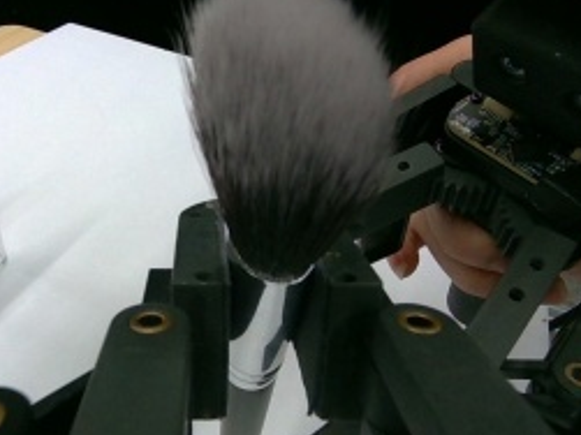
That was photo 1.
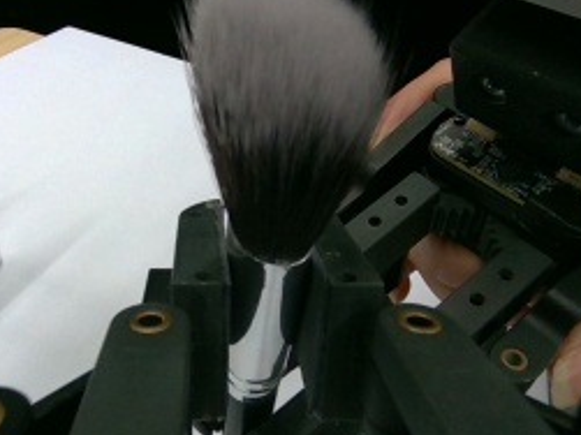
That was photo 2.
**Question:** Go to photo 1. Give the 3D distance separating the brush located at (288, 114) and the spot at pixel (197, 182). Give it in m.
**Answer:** 0.311 m

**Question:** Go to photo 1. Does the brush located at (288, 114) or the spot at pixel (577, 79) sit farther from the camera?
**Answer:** The spot at pixel (577, 79), I'd say.

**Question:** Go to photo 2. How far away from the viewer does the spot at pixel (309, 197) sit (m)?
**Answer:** Approximately 0.068 m.

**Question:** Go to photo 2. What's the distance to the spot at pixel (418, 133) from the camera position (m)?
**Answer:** About 0.156 m from the camera.

